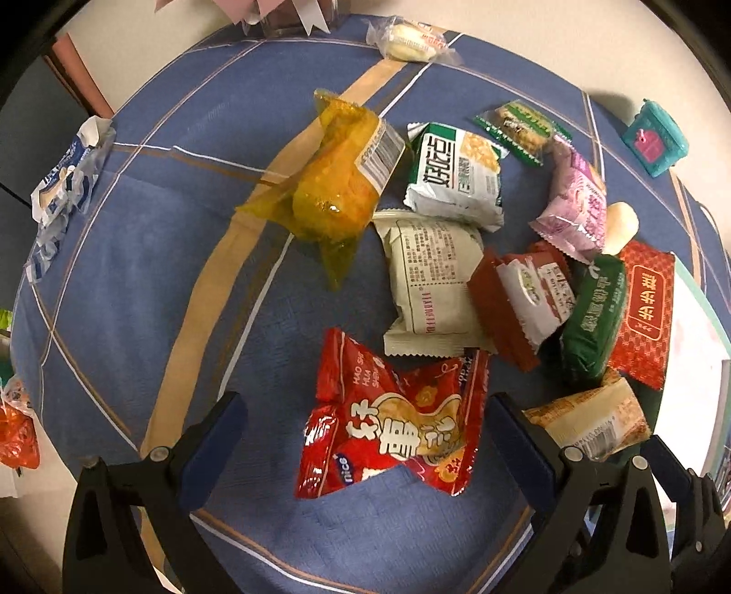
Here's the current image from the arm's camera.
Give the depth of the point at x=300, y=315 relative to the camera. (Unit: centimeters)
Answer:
About 14.4 centimeters.
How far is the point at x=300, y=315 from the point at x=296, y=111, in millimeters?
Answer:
About 170 millimeters apart.
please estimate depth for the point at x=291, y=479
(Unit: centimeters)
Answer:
It's roughly 12.6 centimeters from the lens.
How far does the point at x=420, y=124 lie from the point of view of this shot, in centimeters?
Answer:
14.7 centimeters from the camera.
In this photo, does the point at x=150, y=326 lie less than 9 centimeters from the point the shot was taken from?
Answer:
no
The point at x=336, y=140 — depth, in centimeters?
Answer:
That's 11.6 centimeters.
